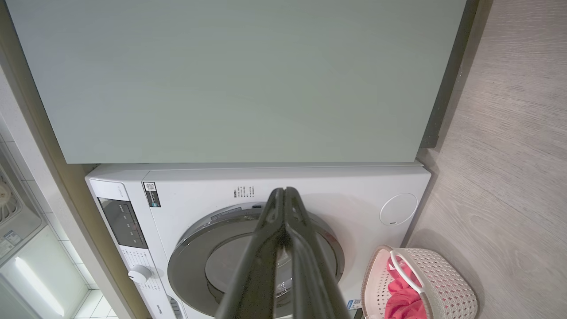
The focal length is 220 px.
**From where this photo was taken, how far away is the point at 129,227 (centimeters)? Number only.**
54.0

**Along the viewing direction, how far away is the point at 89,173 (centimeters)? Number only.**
48.0

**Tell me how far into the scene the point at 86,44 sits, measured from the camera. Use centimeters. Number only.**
35.3

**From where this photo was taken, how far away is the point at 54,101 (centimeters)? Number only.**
38.4

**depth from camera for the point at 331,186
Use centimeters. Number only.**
54.3

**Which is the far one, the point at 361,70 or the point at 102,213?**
point at 102,213

